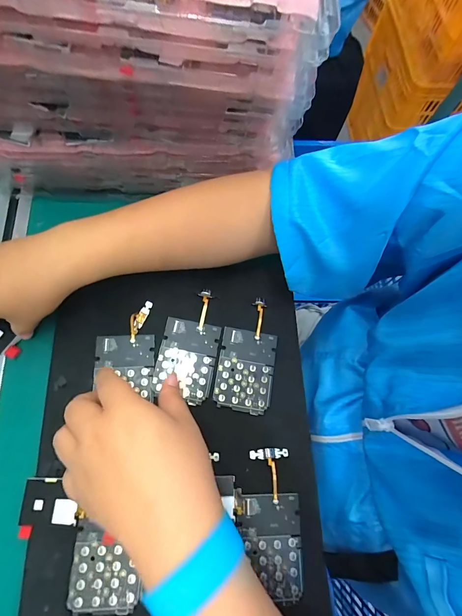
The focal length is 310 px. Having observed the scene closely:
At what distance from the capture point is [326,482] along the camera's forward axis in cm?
35.0

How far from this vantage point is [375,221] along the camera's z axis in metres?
0.23

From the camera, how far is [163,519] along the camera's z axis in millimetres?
170

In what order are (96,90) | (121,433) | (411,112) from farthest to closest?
1. (411,112)
2. (96,90)
3. (121,433)

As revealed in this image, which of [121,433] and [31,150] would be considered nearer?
[121,433]

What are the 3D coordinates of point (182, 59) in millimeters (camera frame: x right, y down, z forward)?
(-35, -181, 226)

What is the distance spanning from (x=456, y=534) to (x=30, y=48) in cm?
43.7

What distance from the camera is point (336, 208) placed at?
252 mm

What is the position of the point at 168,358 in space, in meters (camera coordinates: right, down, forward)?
(-0.062, 0.050, 0.310)

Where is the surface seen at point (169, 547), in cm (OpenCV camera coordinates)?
(-3.2, 12.6, 16.4)

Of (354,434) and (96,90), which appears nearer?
(96,90)

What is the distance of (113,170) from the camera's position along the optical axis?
340mm

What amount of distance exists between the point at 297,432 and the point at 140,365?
0.551 feet

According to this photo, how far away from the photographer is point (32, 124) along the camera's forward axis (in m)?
0.29

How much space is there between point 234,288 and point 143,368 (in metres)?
0.13

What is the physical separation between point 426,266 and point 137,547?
0.876 ft

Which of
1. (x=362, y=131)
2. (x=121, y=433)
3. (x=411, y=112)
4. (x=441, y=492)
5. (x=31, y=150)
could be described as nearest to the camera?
(x=121, y=433)

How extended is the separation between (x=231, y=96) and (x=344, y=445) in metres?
0.35

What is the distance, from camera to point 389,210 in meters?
0.23

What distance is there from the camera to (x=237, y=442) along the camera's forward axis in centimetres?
29.7

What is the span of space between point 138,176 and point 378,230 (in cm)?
26.0

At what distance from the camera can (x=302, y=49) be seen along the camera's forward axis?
21.4 cm

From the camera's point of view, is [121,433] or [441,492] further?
[441,492]
